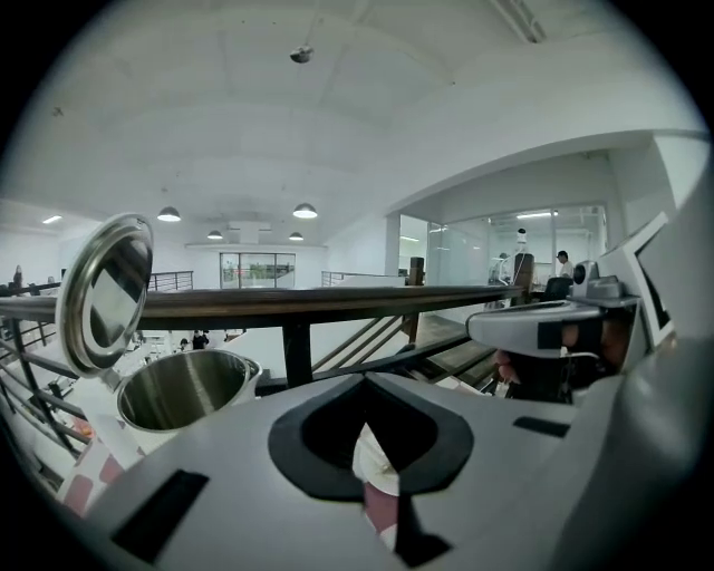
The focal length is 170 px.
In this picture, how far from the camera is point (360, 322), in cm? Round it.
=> 208 centimeters.
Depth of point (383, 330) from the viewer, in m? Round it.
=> 2.17 meters.
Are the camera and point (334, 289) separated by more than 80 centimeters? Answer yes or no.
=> No.
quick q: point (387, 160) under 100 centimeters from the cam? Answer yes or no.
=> No.
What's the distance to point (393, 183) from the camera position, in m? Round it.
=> 2.46 meters.
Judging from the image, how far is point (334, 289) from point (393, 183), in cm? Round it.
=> 278 centimeters.
